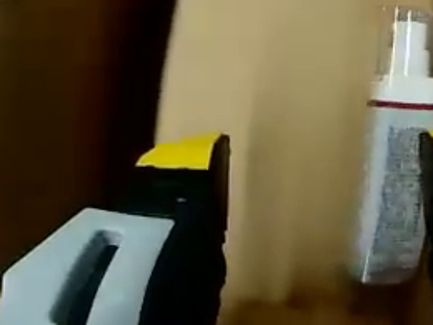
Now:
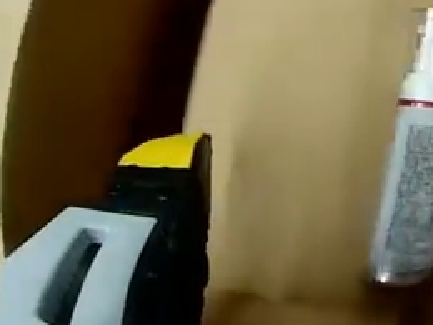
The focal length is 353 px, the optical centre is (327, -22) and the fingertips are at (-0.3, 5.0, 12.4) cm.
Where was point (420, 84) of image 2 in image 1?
[395, 84]
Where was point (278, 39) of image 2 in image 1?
[244, 42]
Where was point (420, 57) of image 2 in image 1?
[393, 56]
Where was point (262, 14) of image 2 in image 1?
[226, 17]
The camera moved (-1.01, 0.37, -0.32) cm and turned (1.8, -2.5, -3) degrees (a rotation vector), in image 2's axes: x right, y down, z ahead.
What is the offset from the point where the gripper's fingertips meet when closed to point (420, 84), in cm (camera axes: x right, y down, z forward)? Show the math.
Same point in image 1: (395, 84)
Lens distortion: too large to triangulate
Estimated depth ~ 13.5 cm
Right of the camera ~ 3.8 cm
Down from the camera ~ 4.3 cm
From the fingertips = (right, down, depth) - fingertips = (3.8, 4.3, 13.5) - (-0.3, 5.0, 12.4) = (4.1, -0.7, 1.1) cm
Between the fingers? maybe
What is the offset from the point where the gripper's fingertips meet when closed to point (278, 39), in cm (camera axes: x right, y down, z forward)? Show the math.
Same point in image 1: (244, 42)
Lens distortion: too large to triangulate
Estimated depth ~ 16.0 cm
Right of the camera = (x - centre x) * depth / focal length = (278 - 327) * 16.0 / 353 = -2.2 cm
Down from the camera = (y - centre y) * depth / focal length = (39 - (-22)) * 16.0 / 353 = 2.8 cm
From the fingertips = (right, down, depth) - fingertips = (-2.2, 2.8, 16.0) - (-0.3, 5.0, 12.4) = (-1.9, -2.2, 3.6) cm
Between the fingers? no
